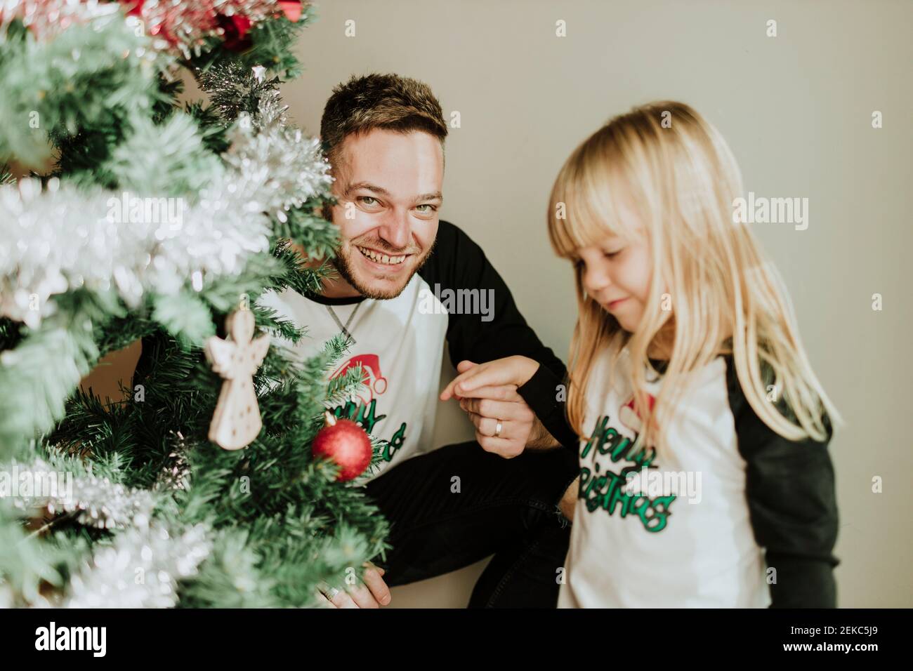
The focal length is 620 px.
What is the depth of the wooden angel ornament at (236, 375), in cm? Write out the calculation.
Edge pixels: (241, 301), (226, 450)
True span ≈ 15.6 cm
Apparent span = √((241 − 226)² + (450 − 301)²) = 150 px
Depth = focal length × true span / apparent span = 620 × 15.6 / 150 = 64.5 cm
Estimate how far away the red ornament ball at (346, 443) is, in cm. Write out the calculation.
Edge pixels: (314, 436), (370, 462)
True span ≈ 6.9 cm
Apparent span = √((370 − 314)² + (462 − 436)²) = 62 px
Depth = focal length × true span / apparent span = 620 × 6.9 / 62 = 69.0 cm
